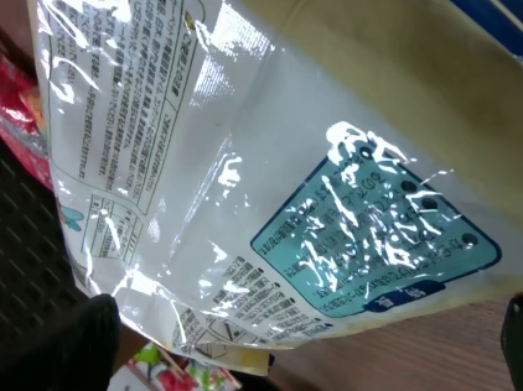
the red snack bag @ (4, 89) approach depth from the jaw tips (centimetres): 19
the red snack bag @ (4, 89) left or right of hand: left
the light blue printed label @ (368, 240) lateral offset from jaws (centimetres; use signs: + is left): -1
